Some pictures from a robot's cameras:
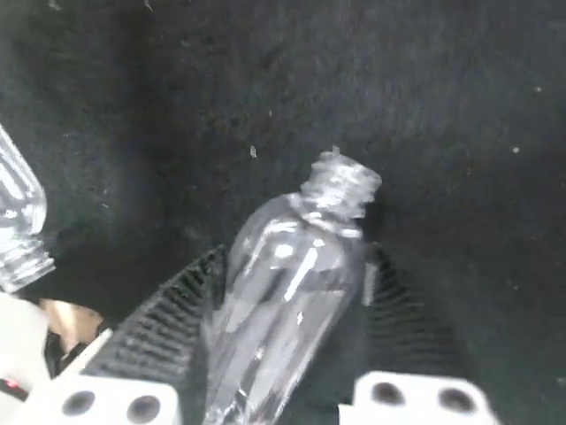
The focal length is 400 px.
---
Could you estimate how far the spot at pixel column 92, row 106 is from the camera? 15.3 centimetres from the camera.
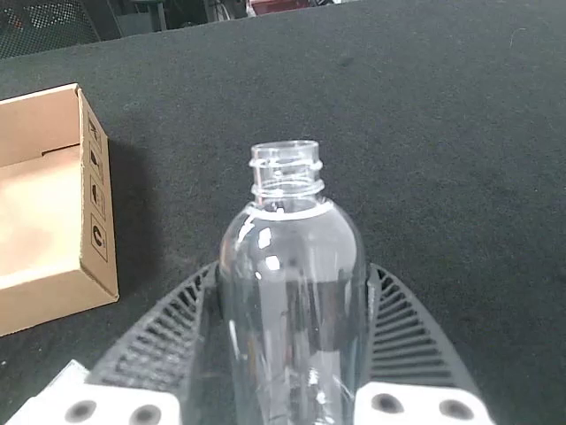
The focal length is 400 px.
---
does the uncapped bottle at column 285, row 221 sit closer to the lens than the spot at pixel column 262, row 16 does yes
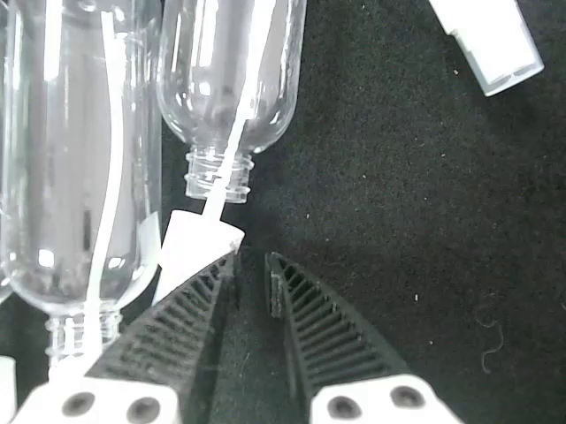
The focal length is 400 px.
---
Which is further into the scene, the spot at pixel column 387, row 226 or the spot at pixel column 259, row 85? The spot at pixel column 387, row 226 lies farther out.
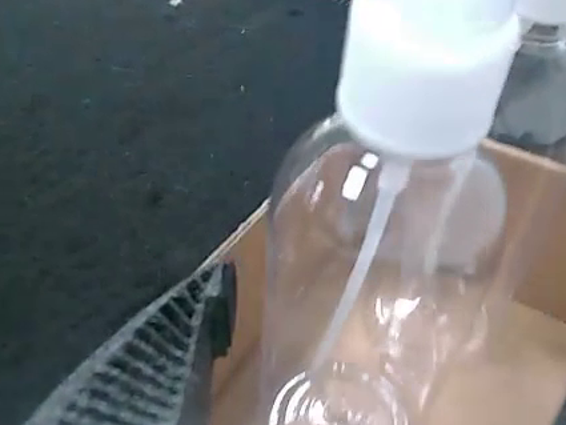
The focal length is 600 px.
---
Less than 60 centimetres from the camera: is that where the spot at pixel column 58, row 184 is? yes
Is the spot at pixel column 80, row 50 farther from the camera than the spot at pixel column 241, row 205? yes
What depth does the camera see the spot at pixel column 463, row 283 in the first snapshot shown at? I'd estimate 14.1 centimetres.
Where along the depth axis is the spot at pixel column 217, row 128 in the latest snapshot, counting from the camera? The spot at pixel column 217, row 128 in the latest snapshot sits about 25.3 centimetres away.
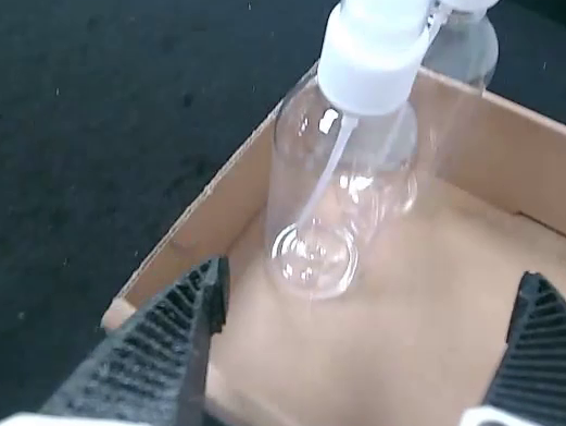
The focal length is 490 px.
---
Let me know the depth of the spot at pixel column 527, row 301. Around 10.6 centimetres.
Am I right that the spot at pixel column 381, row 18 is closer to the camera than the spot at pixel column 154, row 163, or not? yes
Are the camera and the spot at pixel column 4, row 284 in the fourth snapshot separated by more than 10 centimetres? yes
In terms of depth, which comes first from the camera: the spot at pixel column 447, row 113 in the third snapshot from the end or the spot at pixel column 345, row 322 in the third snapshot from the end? That would be the spot at pixel column 345, row 322 in the third snapshot from the end.
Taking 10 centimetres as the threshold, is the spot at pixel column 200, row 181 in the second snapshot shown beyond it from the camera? yes
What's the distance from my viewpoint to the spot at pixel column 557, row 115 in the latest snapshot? The depth is 25.8 centimetres.
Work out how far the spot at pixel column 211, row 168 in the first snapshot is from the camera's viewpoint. Estimated at 14.9 centimetres.
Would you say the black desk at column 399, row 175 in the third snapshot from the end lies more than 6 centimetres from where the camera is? yes
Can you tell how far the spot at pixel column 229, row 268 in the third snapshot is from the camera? 12.2 centimetres.
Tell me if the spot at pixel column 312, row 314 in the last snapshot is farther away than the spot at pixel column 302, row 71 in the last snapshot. no
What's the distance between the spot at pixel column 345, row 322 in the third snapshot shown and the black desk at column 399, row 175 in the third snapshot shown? It's about 5.9 centimetres.
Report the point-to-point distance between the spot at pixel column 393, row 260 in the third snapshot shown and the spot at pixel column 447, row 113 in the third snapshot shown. It's about 5.3 centimetres.
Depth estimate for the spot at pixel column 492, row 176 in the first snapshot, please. 12.9 centimetres from the camera.
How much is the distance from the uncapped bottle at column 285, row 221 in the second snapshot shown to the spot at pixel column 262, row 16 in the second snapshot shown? About 33.1 centimetres.
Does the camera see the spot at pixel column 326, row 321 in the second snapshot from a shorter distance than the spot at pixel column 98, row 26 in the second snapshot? yes
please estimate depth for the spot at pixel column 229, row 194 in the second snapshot That's 27.8 centimetres.
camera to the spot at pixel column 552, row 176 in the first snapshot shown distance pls Approximately 12.5 centimetres.
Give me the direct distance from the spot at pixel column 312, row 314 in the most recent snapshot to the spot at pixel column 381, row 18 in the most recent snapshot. About 13.0 centimetres apart.
